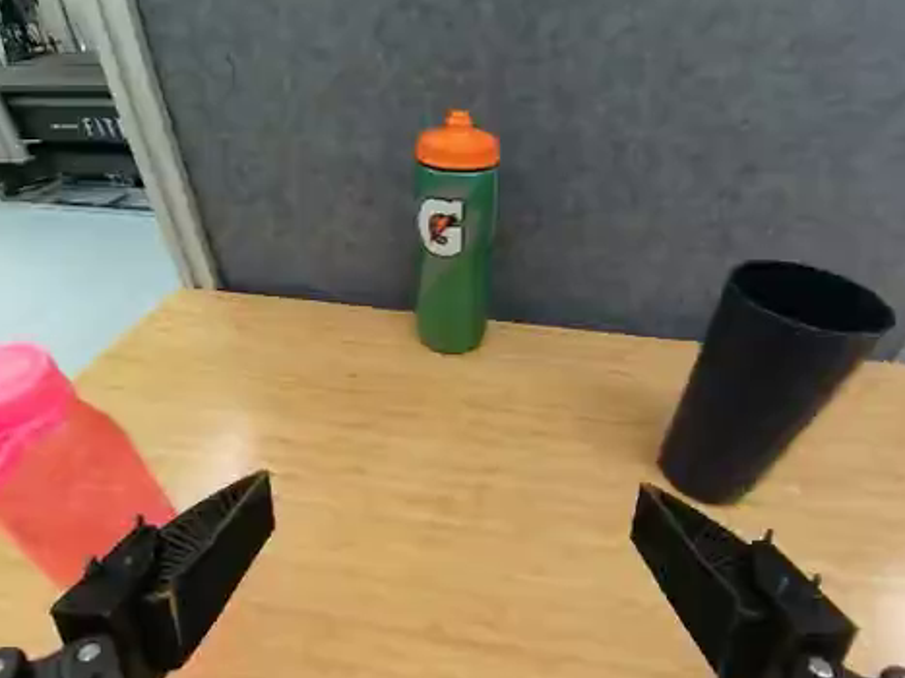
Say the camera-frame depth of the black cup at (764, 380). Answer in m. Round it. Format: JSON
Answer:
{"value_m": 0.28}
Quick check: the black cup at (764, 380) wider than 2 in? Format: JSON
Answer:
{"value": true}
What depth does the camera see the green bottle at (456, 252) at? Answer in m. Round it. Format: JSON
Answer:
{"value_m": 0.42}
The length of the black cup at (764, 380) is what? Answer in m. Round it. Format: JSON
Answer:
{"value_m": 0.18}
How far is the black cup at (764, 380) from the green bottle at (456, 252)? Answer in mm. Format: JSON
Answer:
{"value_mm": 259}
